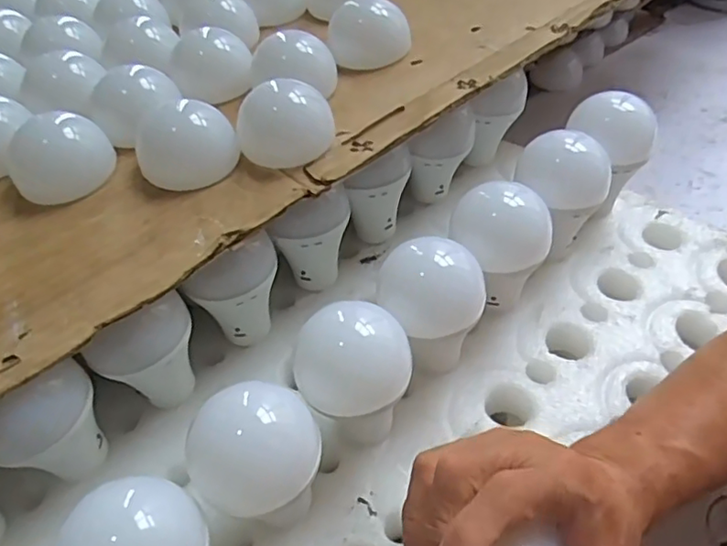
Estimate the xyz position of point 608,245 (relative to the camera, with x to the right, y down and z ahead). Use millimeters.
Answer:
(198, -23, 490)

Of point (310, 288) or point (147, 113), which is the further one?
point (310, 288)

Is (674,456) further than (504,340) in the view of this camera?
No

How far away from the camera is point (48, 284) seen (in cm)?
34.8

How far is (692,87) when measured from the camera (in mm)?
780

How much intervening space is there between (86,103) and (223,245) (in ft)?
0.570

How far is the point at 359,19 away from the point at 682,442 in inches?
14.80

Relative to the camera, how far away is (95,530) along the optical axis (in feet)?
0.884

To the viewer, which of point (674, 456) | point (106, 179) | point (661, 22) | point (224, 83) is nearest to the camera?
point (674, 456)

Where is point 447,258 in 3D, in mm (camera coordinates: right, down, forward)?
(51, -9, 367)

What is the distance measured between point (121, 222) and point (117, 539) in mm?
190

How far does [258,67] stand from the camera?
0.457m

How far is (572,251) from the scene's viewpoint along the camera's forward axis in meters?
0.482

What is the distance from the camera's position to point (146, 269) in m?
0.353

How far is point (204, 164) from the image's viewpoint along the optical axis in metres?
0.399

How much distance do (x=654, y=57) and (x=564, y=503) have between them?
0.781 metres

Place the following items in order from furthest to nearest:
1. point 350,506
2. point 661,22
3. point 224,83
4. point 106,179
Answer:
1. point 661,22
2. point 224,83
3. point 106,179
4. point 350,506

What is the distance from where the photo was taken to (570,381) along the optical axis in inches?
15.91

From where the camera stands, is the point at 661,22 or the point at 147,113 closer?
the point at 147,113

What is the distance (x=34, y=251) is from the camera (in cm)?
36.2

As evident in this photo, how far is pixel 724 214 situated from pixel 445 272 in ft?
1.328

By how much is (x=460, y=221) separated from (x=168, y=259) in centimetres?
18.7

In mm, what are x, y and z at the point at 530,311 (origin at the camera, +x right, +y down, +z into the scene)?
(123, 28, 447)
